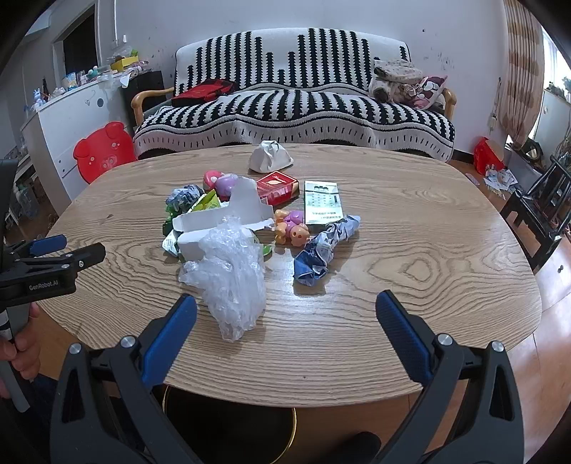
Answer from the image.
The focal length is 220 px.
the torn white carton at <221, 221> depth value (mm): 245
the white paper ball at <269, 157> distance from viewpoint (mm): 403
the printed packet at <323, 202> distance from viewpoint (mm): 327
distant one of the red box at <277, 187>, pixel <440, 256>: red box at <277, 187>
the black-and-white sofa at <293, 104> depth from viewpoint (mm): 813
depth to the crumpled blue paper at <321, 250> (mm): 239
